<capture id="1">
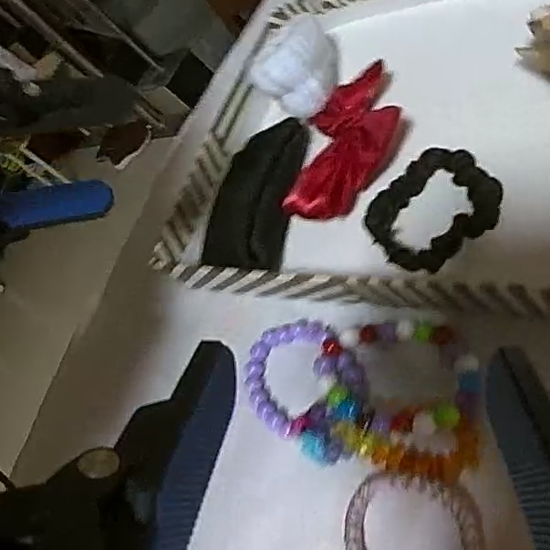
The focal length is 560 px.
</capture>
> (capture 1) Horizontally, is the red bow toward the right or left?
right
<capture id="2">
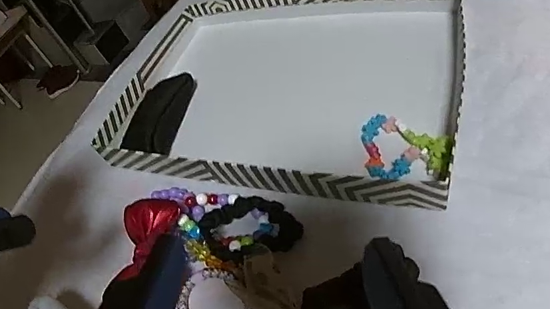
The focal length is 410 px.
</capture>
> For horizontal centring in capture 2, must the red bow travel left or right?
right
